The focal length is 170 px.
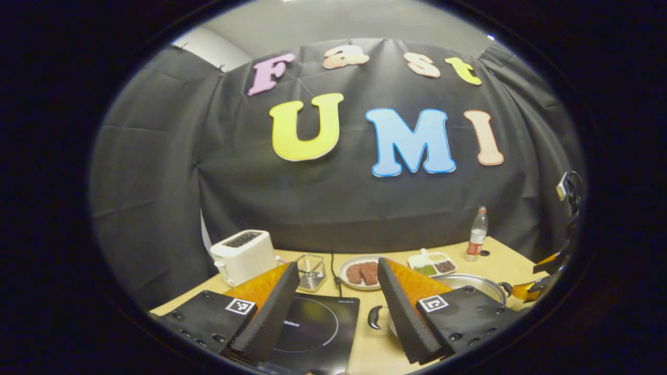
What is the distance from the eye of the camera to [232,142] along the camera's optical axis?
74.9 cm

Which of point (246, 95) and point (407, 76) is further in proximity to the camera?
point (246, 95)

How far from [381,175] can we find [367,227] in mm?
244

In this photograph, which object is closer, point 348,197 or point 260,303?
point 260,303

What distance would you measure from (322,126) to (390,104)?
1.079 ft

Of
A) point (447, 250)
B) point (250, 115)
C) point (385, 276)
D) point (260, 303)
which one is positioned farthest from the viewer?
point (250, 115)

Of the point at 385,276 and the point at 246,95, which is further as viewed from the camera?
the point at 246,95

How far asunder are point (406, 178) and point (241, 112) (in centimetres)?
94.0

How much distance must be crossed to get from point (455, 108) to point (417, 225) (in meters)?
0.681

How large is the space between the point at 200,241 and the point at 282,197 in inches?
23.72

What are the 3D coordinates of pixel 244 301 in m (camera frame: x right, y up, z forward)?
(-0.053, -0.074, 0.066)

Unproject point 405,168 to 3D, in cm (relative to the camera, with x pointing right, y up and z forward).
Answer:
(28.4, 9.7, 61.5)

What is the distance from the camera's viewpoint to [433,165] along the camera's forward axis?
1.967ft

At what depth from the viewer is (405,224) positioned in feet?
2.078

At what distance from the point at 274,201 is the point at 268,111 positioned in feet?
1.688

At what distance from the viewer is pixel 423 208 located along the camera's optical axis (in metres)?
0.615

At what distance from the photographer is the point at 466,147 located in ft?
1.852

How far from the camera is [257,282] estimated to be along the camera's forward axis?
97mm

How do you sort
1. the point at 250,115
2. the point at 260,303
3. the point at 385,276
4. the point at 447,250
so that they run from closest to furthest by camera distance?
the point at 260,303, the point at 385,276, the point at 447,250, the point at 250,115

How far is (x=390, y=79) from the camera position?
61.7 cm

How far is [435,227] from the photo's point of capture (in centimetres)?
61.7

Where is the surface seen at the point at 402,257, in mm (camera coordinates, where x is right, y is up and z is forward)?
(284, -314, 595)

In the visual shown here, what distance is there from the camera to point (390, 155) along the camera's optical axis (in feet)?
2.064
